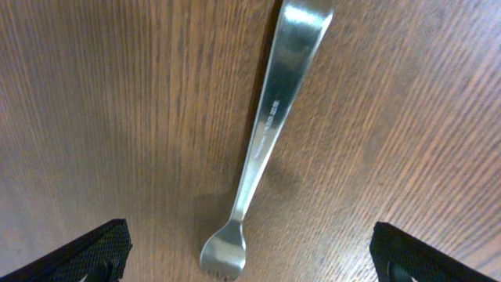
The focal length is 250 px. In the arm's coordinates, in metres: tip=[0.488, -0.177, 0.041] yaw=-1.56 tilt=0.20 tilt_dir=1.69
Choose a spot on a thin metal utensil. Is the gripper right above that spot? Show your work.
Thin metal utensil: pixel (305, 16)
Spot straight below the gripper: (264, 174)
Offset right in the image ≈ 0.014 m
Offset up in the image ≈ 0.074 m
Image right, in the arm's axes = (cos(yaw), sin(yaw)) = (cos(-1.56), sin(-1.56)) = (0.011, -1.000)
Image up, in the arm's axes = (-sin(yaw), cos(yaw)) = (1.000, 0.011)
Move = offset right * image right + offset up * image up = 0.014 * (0.011, -1.000) + 0.074 * (1.000, 0.011) = (0.074, -0.013) m
Target = tip + move = (0.488, -0.177) + (0.074, -0.013) = (0.562, -0.190) m
Distance to move = sqrt(0.074^2 + (-0.013)^2) = 0.075 m
Lined up (within 0.02 m)? 0.075 >= 0.02, so no
